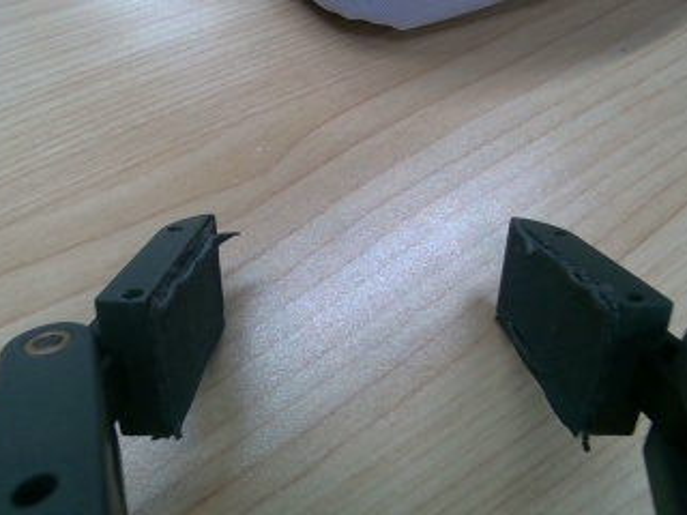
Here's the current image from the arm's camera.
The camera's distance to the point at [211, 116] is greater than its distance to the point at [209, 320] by 4.3 cm.
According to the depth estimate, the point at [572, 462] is 9.4 cm from the camera.
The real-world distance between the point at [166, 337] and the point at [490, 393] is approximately 6.8 cm.
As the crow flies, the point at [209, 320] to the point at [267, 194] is 4.4 cm.
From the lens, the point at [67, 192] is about 11.7 cm away.
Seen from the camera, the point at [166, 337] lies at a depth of 6.7 cm.
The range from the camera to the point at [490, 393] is 10.0 cm.
